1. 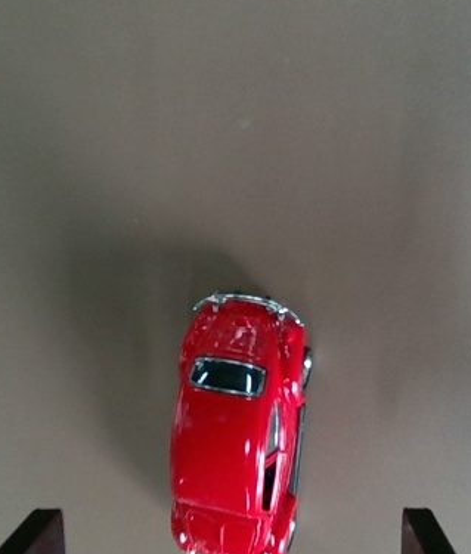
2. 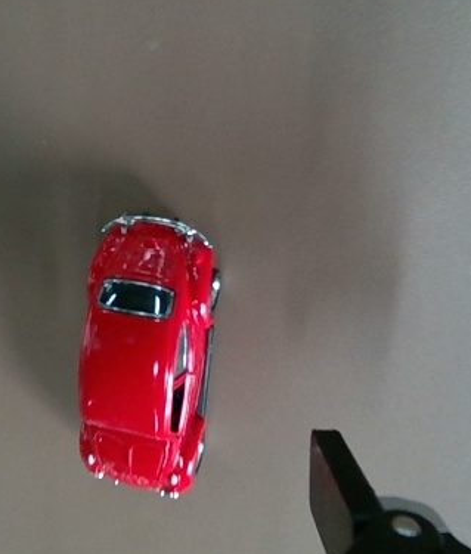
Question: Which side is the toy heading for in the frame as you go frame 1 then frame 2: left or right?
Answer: left

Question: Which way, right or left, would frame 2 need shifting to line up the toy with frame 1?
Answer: right

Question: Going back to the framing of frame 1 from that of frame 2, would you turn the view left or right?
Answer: left

